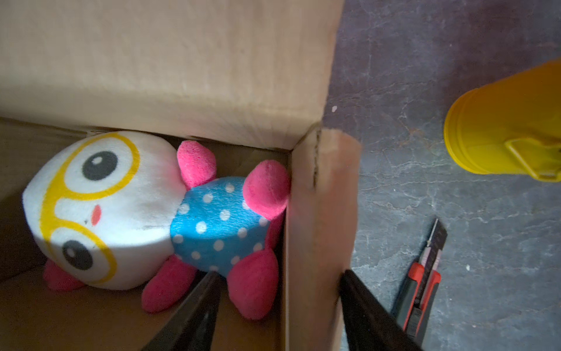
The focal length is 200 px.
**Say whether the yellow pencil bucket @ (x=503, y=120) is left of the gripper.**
No.

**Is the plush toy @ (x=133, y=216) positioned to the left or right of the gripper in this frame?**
Left.

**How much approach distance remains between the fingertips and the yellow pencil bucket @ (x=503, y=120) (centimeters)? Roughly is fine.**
10 centimeters.

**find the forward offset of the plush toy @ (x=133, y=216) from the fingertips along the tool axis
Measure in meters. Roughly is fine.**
0.04 meters.

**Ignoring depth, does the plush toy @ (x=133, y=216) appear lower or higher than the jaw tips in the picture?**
Higher.

